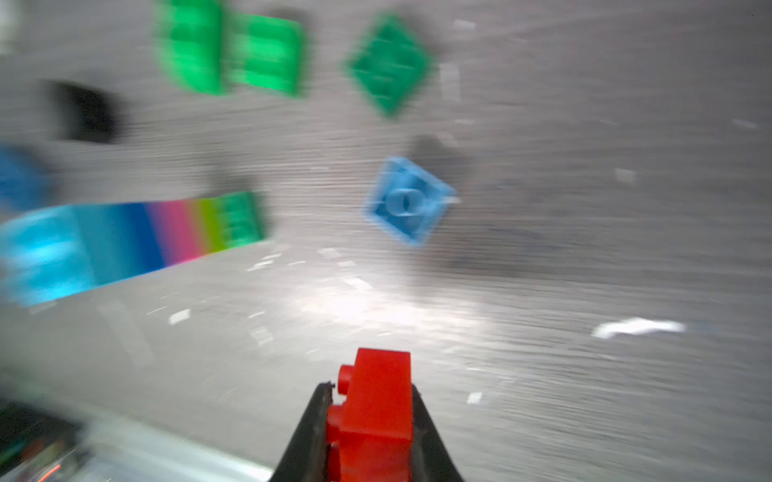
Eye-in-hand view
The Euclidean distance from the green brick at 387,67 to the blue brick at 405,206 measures 0.063 m.
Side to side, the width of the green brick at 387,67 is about 0.034 m.
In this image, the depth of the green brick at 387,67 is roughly 0.130 m.
